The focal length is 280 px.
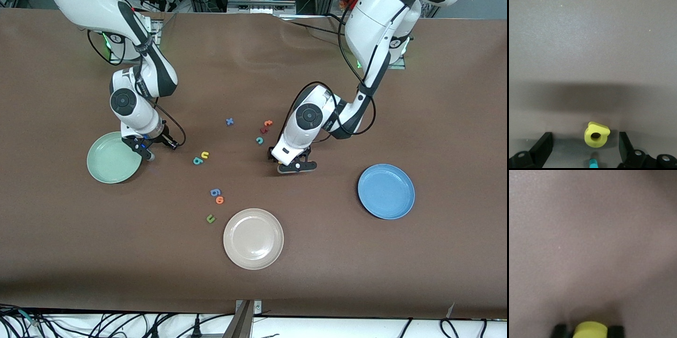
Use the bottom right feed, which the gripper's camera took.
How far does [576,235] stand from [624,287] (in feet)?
0.12

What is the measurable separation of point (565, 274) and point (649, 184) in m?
0.06

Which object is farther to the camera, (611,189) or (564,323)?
(564,323)

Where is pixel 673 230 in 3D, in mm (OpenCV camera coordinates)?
(40, -12, 138)

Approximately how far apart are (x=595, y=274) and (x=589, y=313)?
23mm

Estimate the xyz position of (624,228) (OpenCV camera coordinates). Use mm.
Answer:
(16, -13, 140)

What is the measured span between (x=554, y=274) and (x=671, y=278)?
0.06m

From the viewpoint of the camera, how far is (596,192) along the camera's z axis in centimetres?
13.6

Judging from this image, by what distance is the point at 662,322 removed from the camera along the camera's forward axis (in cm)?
15.3

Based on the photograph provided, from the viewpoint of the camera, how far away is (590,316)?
6.12 inches

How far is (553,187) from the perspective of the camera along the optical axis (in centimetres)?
13.8

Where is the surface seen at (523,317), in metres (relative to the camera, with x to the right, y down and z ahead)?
(-0.037, 0.034, 0.158)

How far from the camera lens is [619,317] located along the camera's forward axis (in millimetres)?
154

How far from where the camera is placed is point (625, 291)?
15.0 cm

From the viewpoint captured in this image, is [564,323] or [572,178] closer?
[572,178]

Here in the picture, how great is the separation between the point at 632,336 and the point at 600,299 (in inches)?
1.10

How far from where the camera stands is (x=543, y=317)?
0.517 feet

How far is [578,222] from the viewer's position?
0.464 feet

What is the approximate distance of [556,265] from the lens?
14.9 centimetres

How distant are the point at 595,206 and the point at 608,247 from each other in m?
0.02
